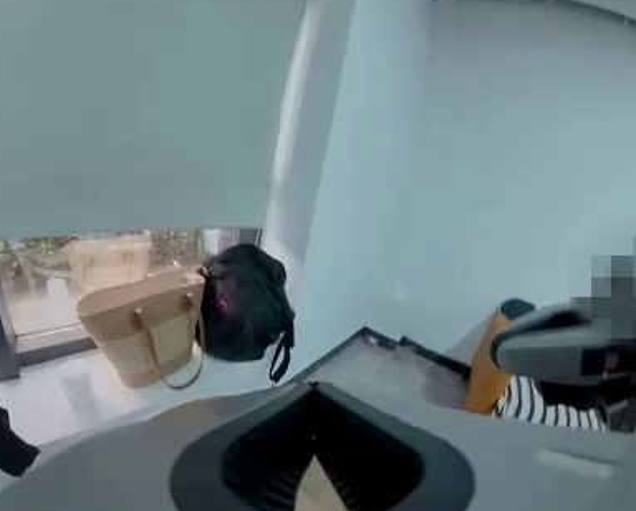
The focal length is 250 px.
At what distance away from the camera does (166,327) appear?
548mm

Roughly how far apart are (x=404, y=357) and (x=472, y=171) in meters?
1.244

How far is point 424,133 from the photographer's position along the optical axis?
1.432 metres

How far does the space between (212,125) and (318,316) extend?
840 mm

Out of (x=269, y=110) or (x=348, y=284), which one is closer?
(x=269, y=110)

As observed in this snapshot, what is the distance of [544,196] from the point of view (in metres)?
1.107

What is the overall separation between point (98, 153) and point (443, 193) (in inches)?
63.33

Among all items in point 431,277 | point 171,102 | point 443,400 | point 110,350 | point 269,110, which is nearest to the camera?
point 110,350

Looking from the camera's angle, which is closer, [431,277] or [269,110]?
[269,110]

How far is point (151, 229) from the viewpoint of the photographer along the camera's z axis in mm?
593

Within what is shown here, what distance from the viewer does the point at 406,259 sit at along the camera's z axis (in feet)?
5.220

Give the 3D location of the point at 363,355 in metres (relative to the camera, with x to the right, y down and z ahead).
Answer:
(0.288, 0.634, 1.494)

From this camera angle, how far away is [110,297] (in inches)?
18.86

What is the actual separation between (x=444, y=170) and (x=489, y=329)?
3.261 ft

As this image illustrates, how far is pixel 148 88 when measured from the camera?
471 mm

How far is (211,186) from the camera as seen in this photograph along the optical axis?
71.4 centimetres

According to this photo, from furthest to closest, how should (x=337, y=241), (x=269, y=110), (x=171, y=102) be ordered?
(x=337, y=241), (x=269, y=110), (x=171, y=102)

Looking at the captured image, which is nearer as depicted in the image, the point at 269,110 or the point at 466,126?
the point at 269,110

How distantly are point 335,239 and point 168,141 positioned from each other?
2.218ft

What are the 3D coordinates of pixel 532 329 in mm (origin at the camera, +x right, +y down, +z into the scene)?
(139, 47, 129)

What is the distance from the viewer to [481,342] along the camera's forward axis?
4.335ft

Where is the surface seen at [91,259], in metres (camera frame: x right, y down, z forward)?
(-0.778, 0.008, 0.688)

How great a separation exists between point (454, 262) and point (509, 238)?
35.7 cm
